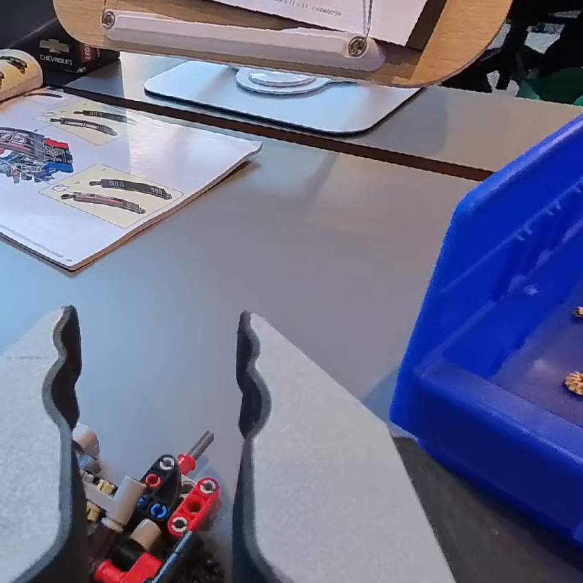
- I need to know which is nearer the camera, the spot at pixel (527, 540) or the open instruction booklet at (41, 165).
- the spot at pixel (527, 540)
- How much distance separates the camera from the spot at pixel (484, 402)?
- approx. 0.186 metres
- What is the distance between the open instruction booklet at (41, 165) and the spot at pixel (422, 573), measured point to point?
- approx. 0.408 metres
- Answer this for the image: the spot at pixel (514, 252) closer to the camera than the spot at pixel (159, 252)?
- yes
